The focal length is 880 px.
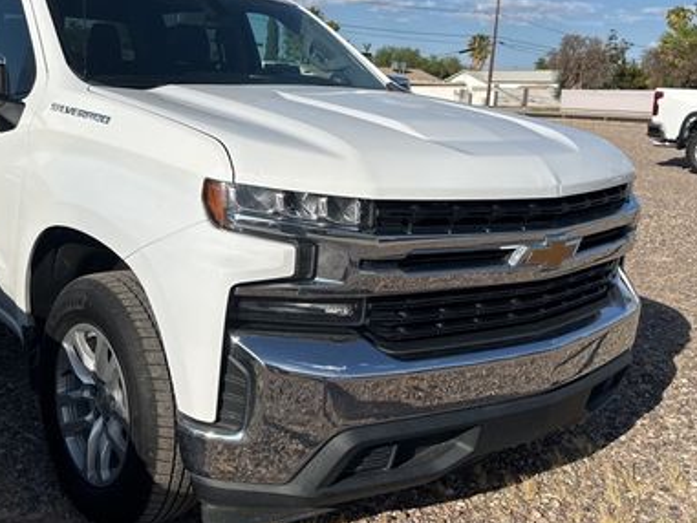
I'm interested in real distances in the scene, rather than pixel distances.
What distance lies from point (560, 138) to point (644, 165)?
1478 cm

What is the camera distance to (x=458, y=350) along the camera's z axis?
2593mm

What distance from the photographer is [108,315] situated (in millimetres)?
2570

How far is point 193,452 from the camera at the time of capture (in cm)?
239

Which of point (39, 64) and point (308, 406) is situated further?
point (39, 64)

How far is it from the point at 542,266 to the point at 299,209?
83 centimetres

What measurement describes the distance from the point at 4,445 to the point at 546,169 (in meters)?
2.31

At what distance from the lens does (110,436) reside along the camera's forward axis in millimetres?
2789

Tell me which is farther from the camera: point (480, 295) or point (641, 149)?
point (641, 149)

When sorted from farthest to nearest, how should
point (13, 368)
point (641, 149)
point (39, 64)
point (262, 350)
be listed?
point (641, 149), point (13, 368), point (39, 64), point (262, 350)

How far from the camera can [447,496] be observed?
3.33 metres

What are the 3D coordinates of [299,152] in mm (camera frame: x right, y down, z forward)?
(-136, -299, 2406)

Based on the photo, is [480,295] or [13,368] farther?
[13,368]

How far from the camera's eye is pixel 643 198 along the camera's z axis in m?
11.9

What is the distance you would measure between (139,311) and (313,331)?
54 cm

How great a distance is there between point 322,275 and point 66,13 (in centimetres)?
182

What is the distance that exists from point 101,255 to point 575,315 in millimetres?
1598

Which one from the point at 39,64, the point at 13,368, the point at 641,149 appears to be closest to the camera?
the point at 39,64

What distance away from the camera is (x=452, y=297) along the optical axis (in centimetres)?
258

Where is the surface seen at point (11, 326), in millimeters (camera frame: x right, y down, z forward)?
(-1317, 256, 3364)

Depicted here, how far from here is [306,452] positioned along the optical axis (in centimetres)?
237

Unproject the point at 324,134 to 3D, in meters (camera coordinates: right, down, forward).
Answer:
(-0.07, -0.38, 2.59)

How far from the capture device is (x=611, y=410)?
14.0ft
